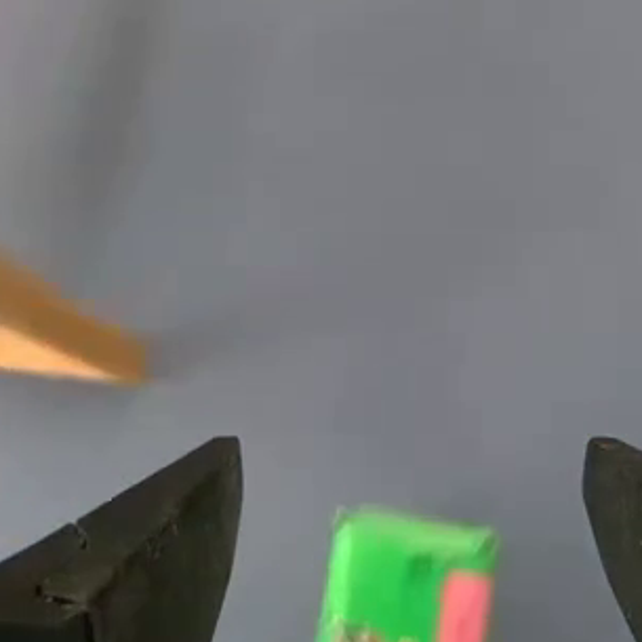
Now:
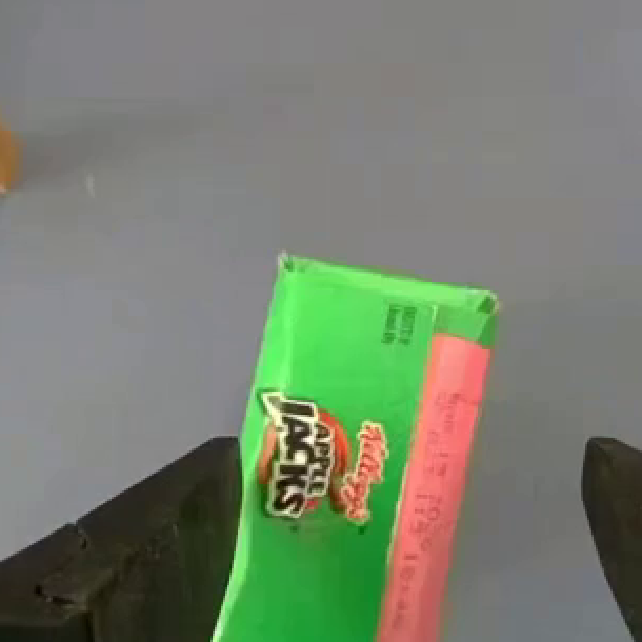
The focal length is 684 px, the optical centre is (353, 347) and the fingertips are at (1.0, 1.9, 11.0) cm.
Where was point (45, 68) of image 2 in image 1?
[156, 280]
